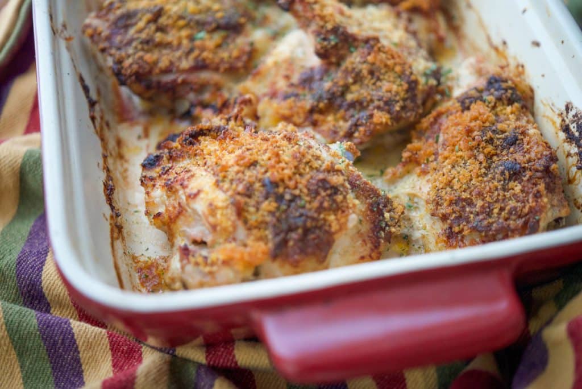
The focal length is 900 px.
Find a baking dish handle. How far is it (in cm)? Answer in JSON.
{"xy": [394, 326], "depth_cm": 33.2}
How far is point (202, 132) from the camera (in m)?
0.435
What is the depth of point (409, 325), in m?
0.332
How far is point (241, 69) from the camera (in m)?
0.495
